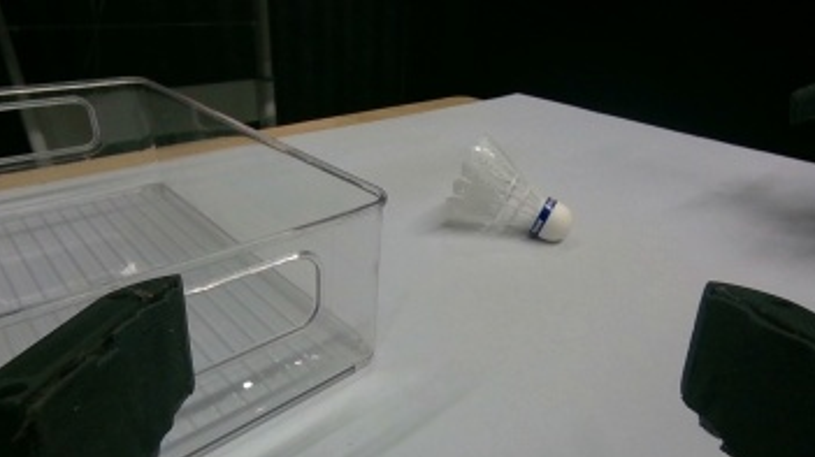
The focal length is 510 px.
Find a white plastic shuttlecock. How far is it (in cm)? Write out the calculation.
Pixel: (493, 202)
Endpoints: (460, 175), (570, 224)
Apparent size = √((570 − 460)² + (224 − 175)²) = 120 px
Real size ≈ 7.8 cm
Depth = focal length × real size ÷ apparent size = 510 × 7.8 ÷ 120 = 33.1 cm
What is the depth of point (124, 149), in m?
0.367
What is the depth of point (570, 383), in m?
0.221
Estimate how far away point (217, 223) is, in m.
0.324
